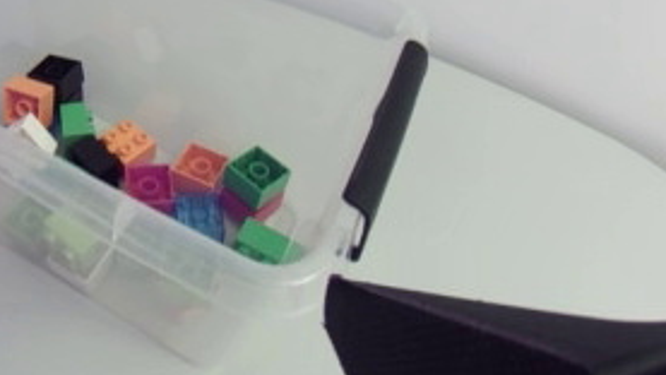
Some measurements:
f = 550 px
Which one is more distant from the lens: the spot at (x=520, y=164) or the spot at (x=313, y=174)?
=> the spot at (x=520, y=164)
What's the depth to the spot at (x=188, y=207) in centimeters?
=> 35.5 centimetres
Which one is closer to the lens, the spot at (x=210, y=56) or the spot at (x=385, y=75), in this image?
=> the spot at (x=385, y=75)
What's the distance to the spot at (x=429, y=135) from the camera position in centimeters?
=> 48.9 centimetres
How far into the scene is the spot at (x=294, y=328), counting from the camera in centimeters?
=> 34.9 centimetres
